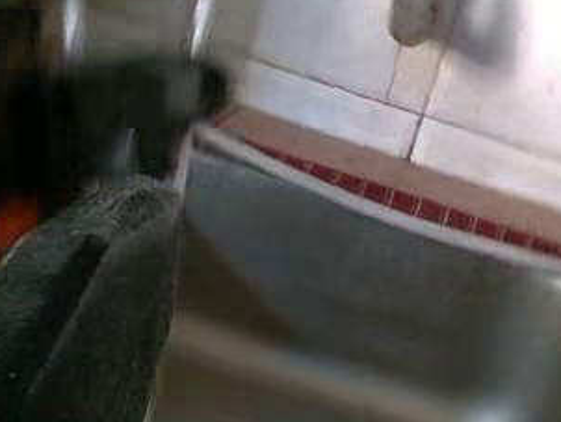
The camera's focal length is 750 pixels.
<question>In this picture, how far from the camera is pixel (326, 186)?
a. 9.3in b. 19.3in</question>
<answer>b</answer>
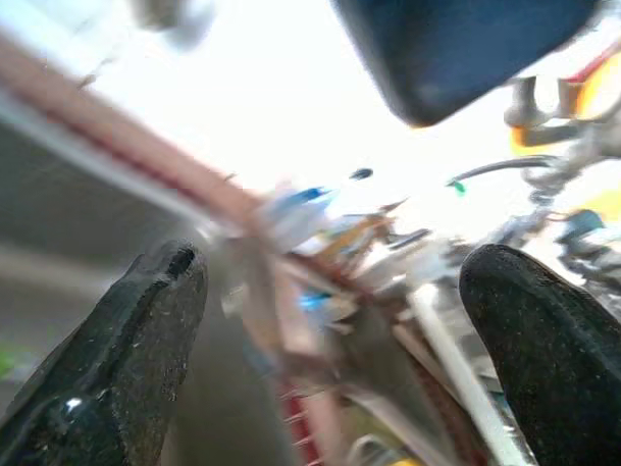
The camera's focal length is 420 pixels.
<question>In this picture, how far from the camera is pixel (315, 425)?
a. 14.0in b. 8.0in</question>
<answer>a</answer>
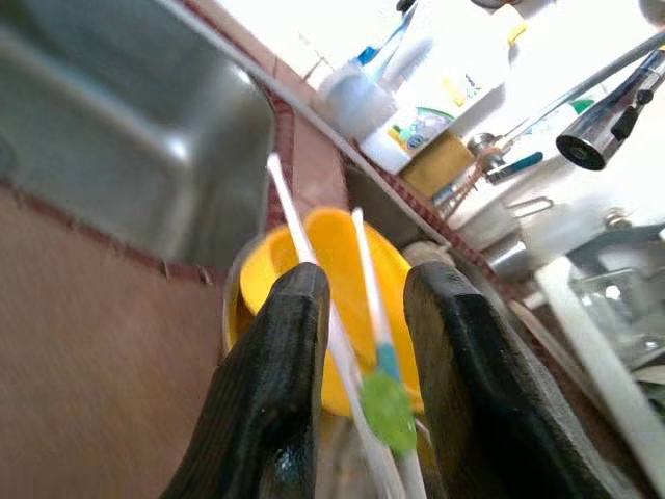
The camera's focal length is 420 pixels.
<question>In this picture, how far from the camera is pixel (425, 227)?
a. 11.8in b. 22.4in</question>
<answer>b</answer>
